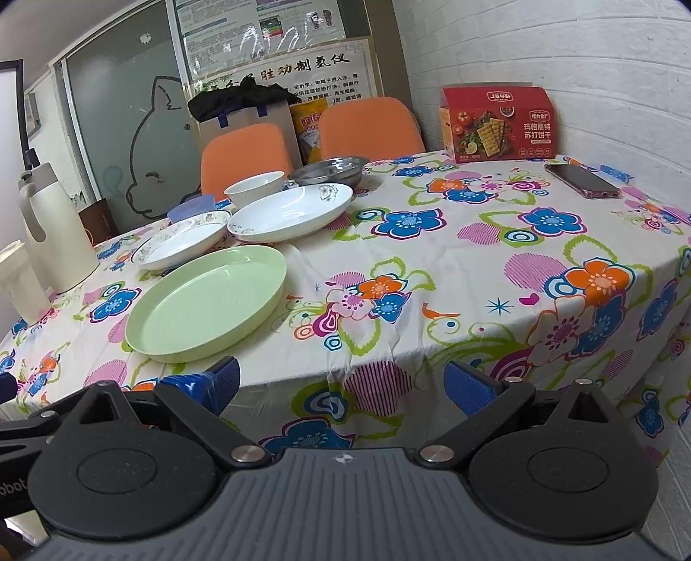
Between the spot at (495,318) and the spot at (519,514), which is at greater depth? The spot at (495,318).
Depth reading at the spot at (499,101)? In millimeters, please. 513 millimeters.
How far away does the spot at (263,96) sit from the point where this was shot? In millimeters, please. 1210 millimeters.
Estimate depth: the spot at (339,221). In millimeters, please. 433 millimeters.
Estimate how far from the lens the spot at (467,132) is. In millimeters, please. 551 millimeters.
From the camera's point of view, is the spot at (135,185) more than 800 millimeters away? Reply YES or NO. YES.
